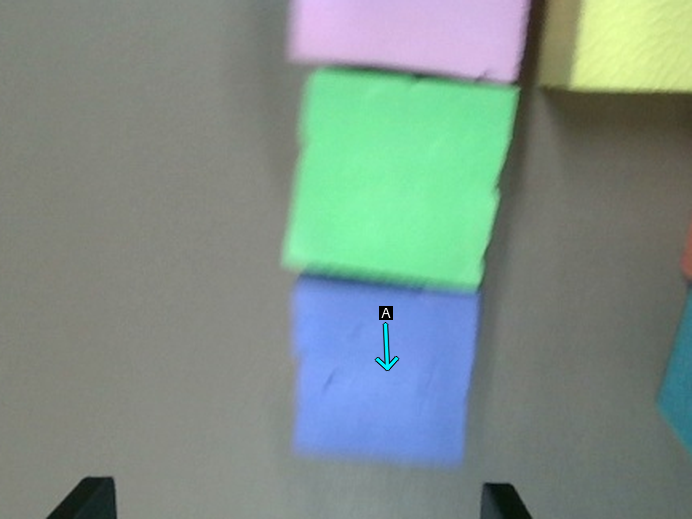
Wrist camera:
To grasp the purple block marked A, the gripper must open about 5 centimetres.
